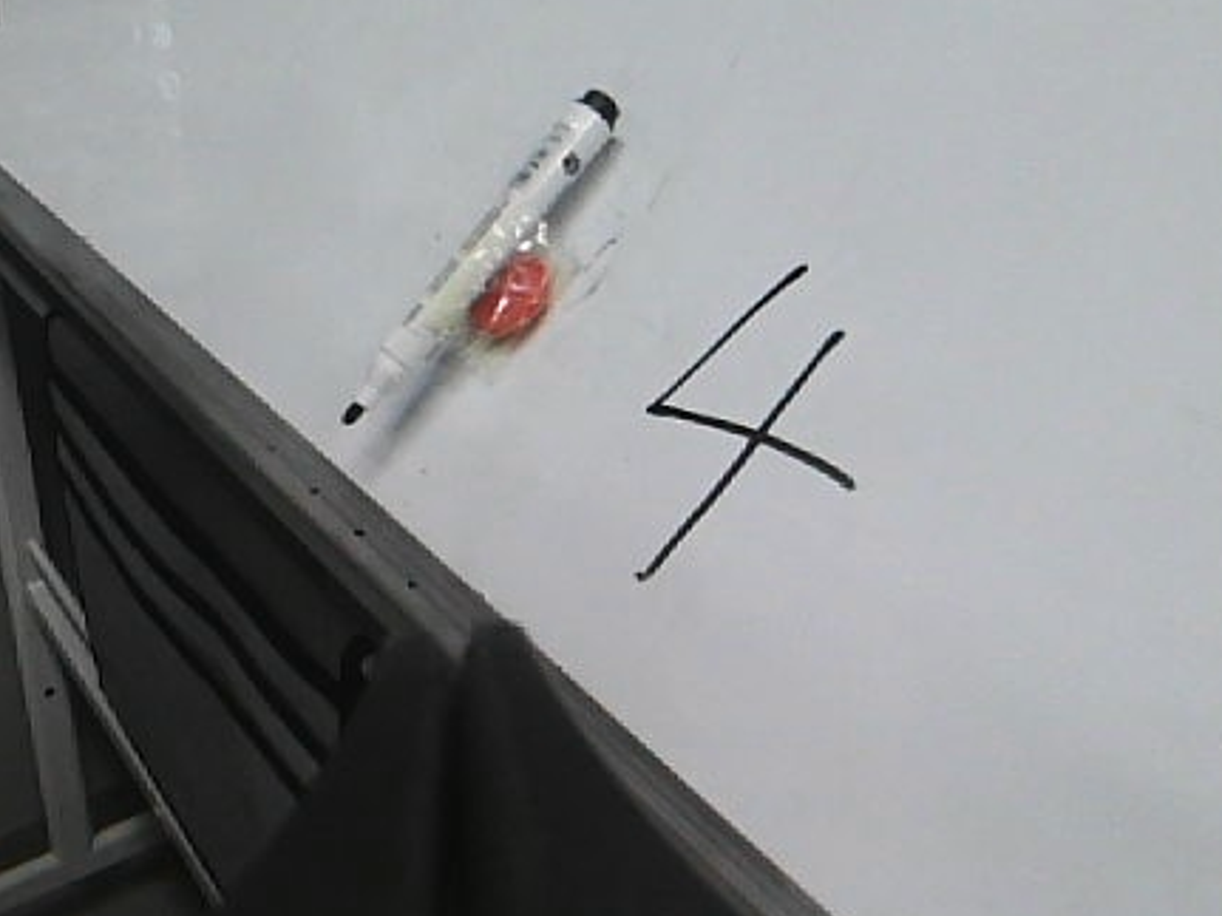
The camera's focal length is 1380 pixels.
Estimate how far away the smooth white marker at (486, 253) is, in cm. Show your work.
True size: about 13.4 cm
Opposite edges: (354, 421), (608, 101)
Apparent size = sqrt((608 - 354)^2 + (421 - 101)^2) = 409 px
Distance = focal length * true size / apparent size = 1380 * 13.4 / 409 = 45.2 cm
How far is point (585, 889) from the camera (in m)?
0.07
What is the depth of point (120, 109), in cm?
68.9
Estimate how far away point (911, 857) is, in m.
0.29
